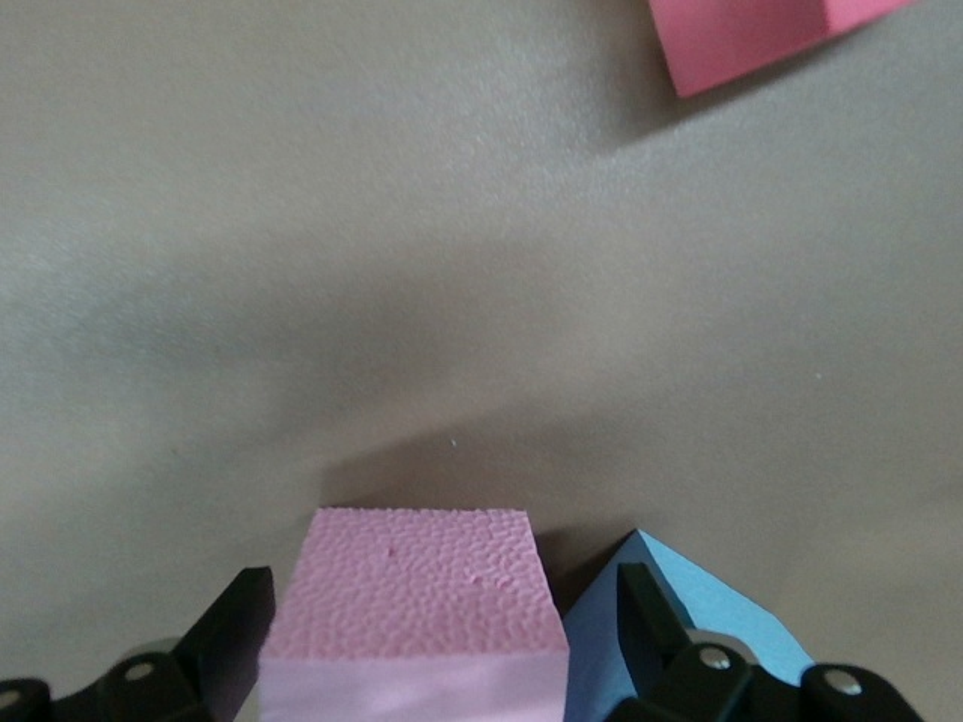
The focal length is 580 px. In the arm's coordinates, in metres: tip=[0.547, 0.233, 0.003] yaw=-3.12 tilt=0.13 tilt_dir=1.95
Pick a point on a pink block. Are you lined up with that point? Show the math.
Pink block: at (414, 603)
Going straight down, the gripper lands at: (446, 560)
Error right in the image ≈ -0.007 m
Error up in the image ≈ 0.015 m (measured in the arm's xy plane; from this camera angle, the point appears below the landing spot)
Image right, in the arm's axes = (cos(yaw), sin(yaw)) = (cos(-3.12), sin(-3.12)) = (-1.000, -0.022)
Image up, in the arm's axes = (-sin(yaw), cos(yaw)) = (0.022, -1.000)
Move = error right · image right + error up · image up = -0.007 · (-1.000, -0.022) + 0.015 · (0.022, -1.000) = (0.007, -0.015) m
New position = tip + move = (0.547, 0.233) + (0.007, -0.015) = (0.554, 0.218) m
Distance to move = √(0.007² + (-0.015)²) = 0.017 m
Lined up (within 0.02 m)? 0.017 < 0.02, so yes
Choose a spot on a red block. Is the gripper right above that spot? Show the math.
Red block: at (768, 38)
Going straight down, the gripper lands at: (446, 560)
Error right in the image ≈ 0.062 m
Error up in the image ≈ 0.129 m
Image right, in the arm's axes = (cos(yaw), sin(yaw)) = (cos(-3.12), sin(-3.12)) = (-1.000, -0.022)
Image up, in the arm's axes = (-sin(yaw), cos(yaw)) = (0.022, -1.000)
Move = error right · image right + error up · image up = 0.062 · (-1.000, -0.022) + 0.129 · (0.022, -1.000) = (-0.059, -0.130) m
New position = tip + move = (0.547, 0.233) + (-0.059, -0.130) = (0.488, 0.103) m
Distance to move = √((-0.059)² + (-0.130)²) = 0.143 m
Lined up (within 0.02 m)? 0.143 ≥ 0.02, so no
